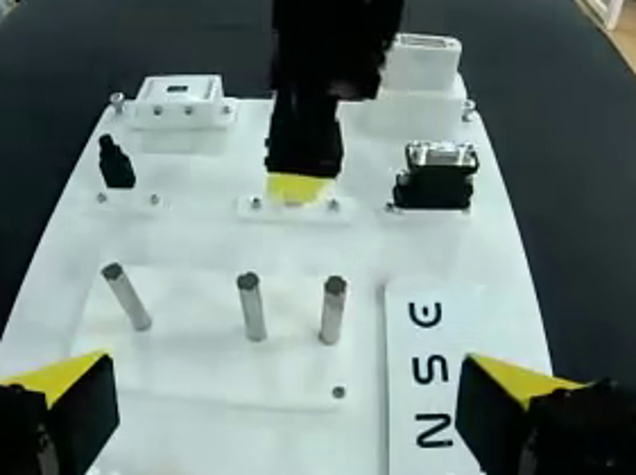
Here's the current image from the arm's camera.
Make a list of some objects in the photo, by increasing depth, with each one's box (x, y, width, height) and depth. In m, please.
- metal peg: [319, 276, 27, 70], 0.160 m
- metal peg: [238, 271, 29, 71], 0.164 m
- metal peg: [102, 262, 50, 70], 0.167 m
- black connector: [100, 136, 36, 54], 0.231 m
- white connector block: [124, 75, 111, 56], 0.281 m

